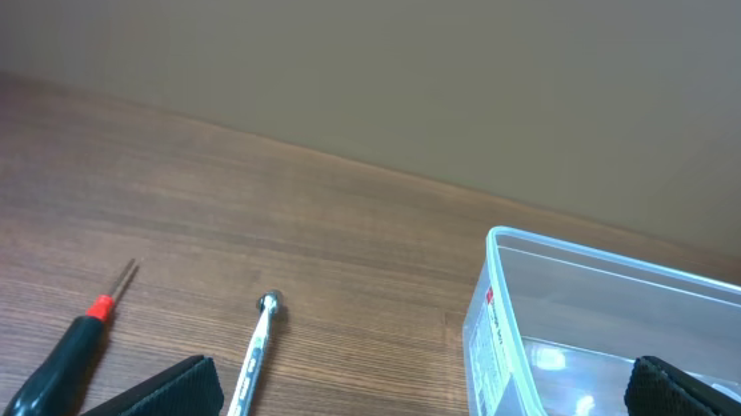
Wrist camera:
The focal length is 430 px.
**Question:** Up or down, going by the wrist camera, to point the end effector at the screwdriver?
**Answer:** down

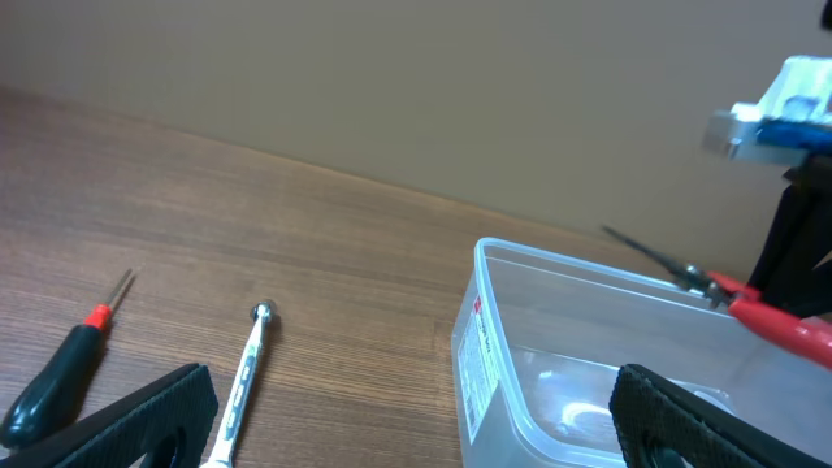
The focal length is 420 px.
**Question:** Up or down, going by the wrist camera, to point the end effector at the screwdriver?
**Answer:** down

